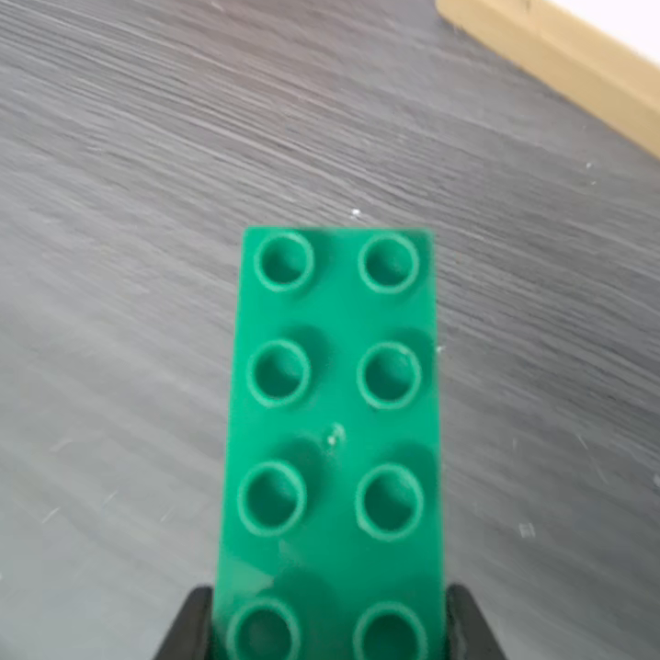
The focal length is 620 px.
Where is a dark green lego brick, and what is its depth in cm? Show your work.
Pixel: (332, 540)
Endpoints: (225, 466), (438, 470)
Size in the image = sqrt((438 - 225)**2 + (470 - 466)**2) = 213 px
Physical size ~ 2.8 cm
Distance from the camera = focal length * physical size / size in the image = 620 * 2.8 / 213 = 8.2 cm
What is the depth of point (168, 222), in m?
0.245
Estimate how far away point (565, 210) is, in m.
0.221
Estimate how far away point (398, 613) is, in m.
0.077
